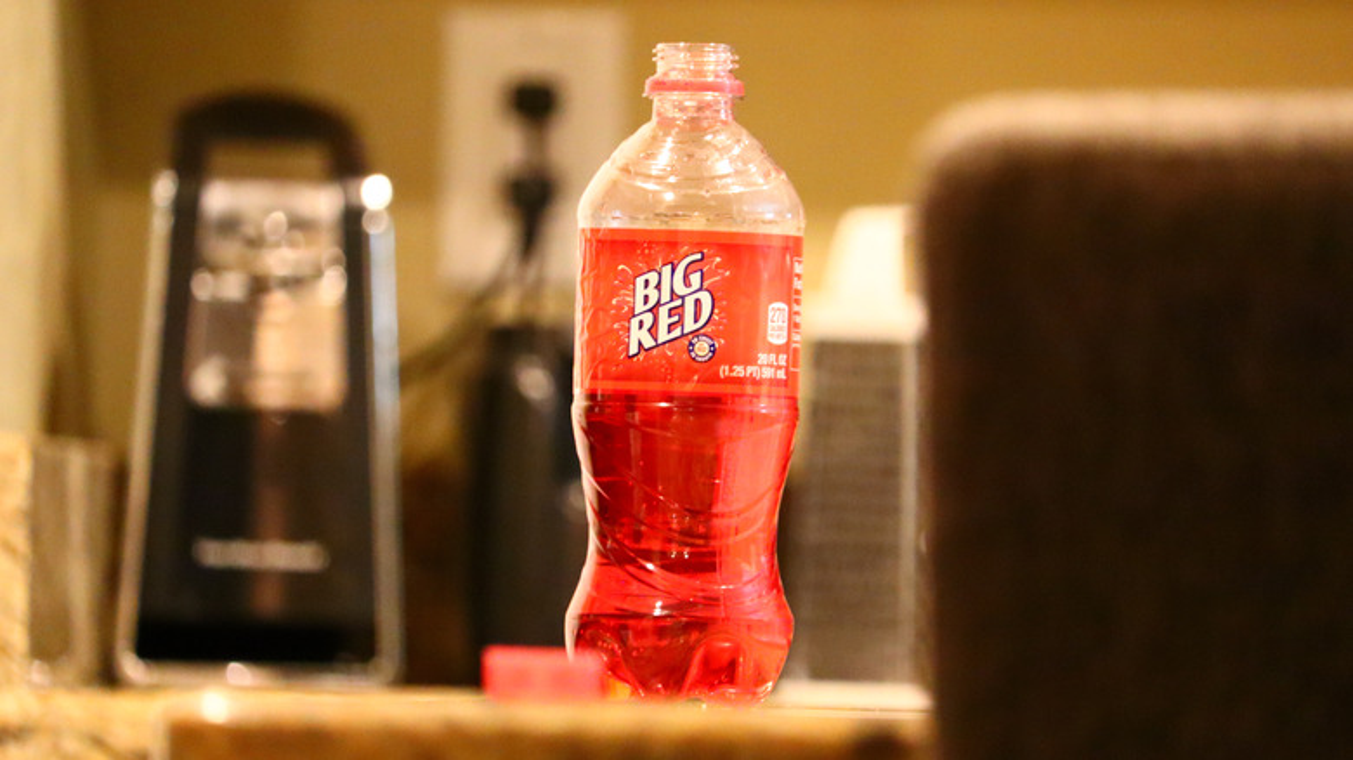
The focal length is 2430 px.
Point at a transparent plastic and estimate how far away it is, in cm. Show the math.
Position in the image: (677, 434)
Edge pixels: (682, 694), (692, 44)
Span in the image = sqrt((692 - 682)^2 + (694 - 44)^2) = 650 px
True span ≈ 19.5 cm
Depth = focal length * true span / span in the image = 2430 * 19.5 / 650 = 72.9 cm
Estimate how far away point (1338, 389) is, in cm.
41.4
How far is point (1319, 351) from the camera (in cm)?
41.3
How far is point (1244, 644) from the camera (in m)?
0.416
